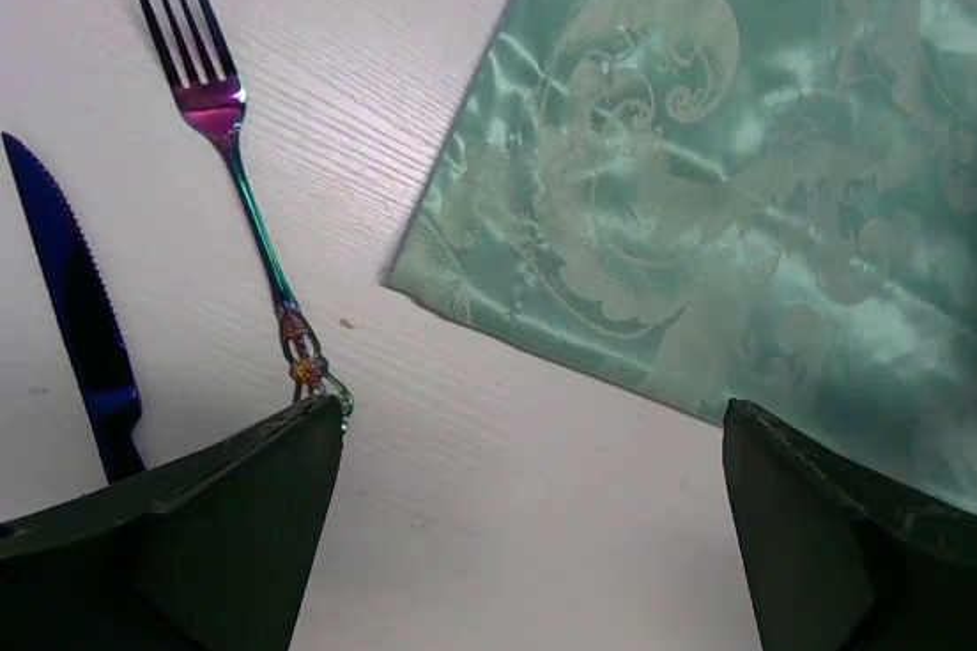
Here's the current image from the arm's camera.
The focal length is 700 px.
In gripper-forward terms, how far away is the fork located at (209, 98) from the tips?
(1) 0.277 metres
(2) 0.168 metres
(2) 0.168 metres

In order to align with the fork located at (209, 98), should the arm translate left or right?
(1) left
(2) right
(1) left

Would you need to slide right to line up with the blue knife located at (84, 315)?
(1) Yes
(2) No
(2) No

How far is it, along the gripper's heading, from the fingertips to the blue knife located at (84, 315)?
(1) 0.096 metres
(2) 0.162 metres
(1) 0.096 metres

